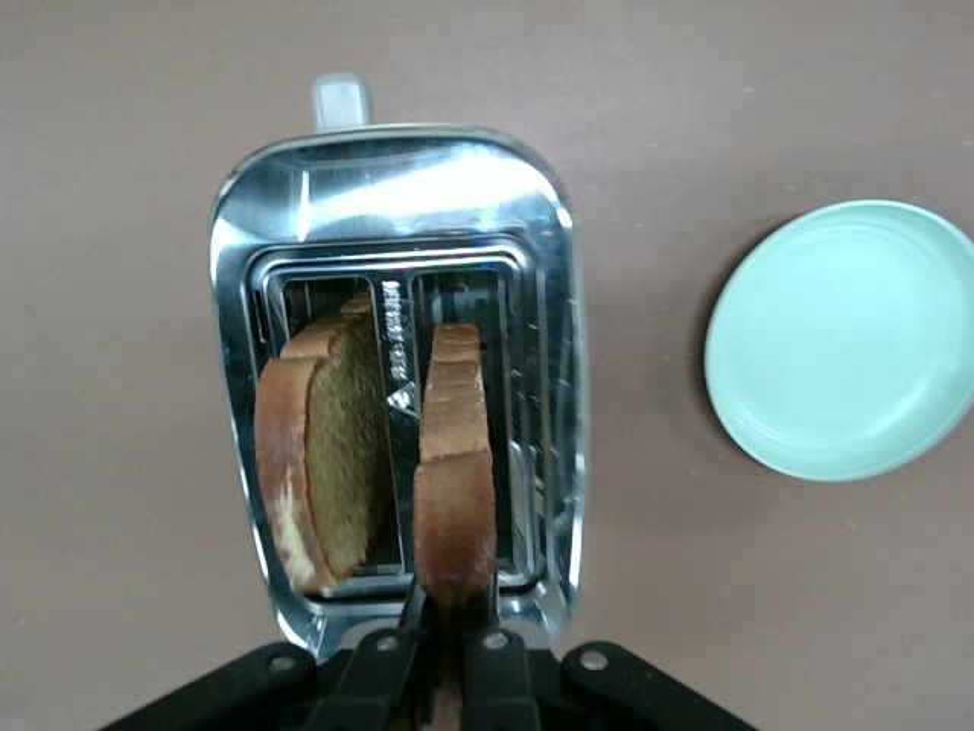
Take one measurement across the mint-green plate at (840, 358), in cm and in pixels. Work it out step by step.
Real size ~ 19.9 cm
Edge pixels: (839, 204), (839, 480)
Apparent size = 480 - 204 = 276 px
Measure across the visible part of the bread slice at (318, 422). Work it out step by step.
Real size ~ 10.4 cm
Edge pixels: (307, 328), (338, 582)
Apparent size = sqrt((338 - 307)**2 + (582 - 328)**2) = 256 px
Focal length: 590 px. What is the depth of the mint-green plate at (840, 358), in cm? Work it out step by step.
Depth = focal length * real size / apparent size = 590 * 19.9 / 276 = 42.5 cm
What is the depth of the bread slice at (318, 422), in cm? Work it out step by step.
Depth = focal length * real size / apparent size = 590 * 10.4 / 256 = 24.0 cm
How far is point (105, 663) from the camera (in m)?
0.500
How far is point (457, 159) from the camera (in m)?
0.223
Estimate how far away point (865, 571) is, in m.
0.484
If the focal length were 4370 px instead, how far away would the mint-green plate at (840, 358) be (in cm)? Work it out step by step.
Depth = focal length * real size / apparent size = 4370 * 19.9 / 276 = 315.1 cm
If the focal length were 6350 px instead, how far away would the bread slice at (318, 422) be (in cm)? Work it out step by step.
Depth = focal length * real size / apparent size = 6350 * 10.4 / 256 = 258.0 cm
